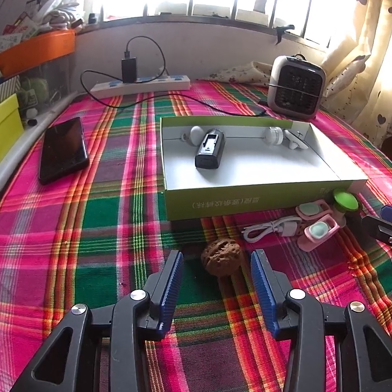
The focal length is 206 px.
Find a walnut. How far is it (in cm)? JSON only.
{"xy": [222, 261], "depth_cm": 13.3}
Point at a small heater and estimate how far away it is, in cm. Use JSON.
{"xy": [297, 87], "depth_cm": 35.2}
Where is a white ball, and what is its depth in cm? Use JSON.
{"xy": [197, 132], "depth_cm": 24.4}
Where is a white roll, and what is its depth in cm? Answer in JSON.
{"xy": [273, 136], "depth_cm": 27.4}
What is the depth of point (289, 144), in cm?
28.8
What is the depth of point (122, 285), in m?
0.13
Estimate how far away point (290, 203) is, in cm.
19.2
